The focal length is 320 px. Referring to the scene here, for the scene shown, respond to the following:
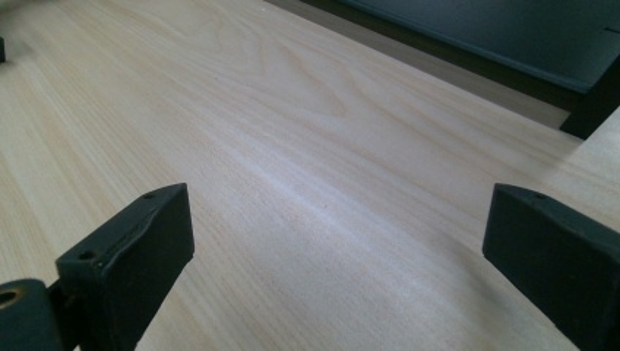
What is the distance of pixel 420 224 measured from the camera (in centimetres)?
13.4

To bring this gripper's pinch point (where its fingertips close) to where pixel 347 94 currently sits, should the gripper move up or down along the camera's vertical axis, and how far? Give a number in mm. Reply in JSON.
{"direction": "up", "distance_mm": 53}

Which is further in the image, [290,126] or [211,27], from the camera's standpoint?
[211,27]

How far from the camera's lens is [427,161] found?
0.151 meters

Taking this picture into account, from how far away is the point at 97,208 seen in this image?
0.156 meters

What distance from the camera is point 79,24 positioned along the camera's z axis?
0.262 meters

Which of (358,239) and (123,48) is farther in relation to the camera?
(123,48)

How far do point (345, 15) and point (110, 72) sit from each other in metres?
0.172

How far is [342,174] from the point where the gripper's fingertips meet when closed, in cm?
4.1

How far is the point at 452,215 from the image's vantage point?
5.29 inches

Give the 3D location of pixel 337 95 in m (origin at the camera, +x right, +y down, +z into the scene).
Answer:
(0.016, -0.046, 0.183)

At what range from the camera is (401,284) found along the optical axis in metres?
0.121

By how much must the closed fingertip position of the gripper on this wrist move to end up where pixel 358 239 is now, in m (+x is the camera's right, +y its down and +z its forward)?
(0.012, 0.020, 0.021)

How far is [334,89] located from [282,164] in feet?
0.191

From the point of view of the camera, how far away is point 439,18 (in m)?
0.218

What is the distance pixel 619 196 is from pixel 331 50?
0.165 metres

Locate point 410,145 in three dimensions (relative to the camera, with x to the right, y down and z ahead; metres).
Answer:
(0.050, -0.015, 0.158)

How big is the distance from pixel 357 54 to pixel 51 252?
196 millimetres

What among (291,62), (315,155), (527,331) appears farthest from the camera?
(291,62)

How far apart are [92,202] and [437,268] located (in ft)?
0.539

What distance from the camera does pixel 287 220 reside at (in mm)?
142

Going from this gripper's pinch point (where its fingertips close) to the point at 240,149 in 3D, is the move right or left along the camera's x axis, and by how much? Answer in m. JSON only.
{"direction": "left", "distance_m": 0.045}

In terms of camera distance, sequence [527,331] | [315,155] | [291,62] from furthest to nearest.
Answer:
1. [291,62]
2. [315,155]
3. [527,331]

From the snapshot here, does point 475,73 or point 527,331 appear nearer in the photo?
point 527,331

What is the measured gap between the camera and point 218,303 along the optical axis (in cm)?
12.5

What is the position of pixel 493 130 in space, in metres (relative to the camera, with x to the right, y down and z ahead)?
(0.092, -0.022, 0.158)

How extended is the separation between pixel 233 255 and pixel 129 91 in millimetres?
139
